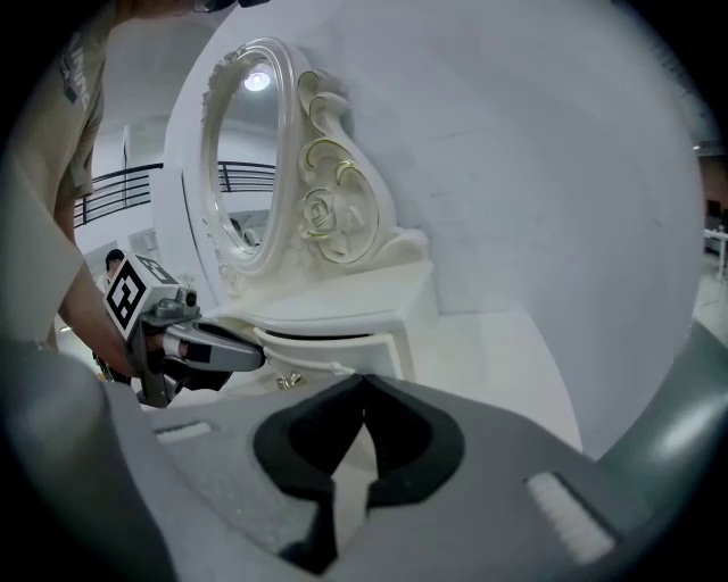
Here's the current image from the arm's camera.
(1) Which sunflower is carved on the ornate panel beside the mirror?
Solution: The carved flower beside the mirror looks like a rose, not a sunflower.
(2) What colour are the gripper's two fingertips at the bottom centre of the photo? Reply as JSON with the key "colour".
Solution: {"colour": "black"}
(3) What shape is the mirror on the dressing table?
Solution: The mirror is oval.
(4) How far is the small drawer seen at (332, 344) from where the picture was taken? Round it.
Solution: ~11 centimeters
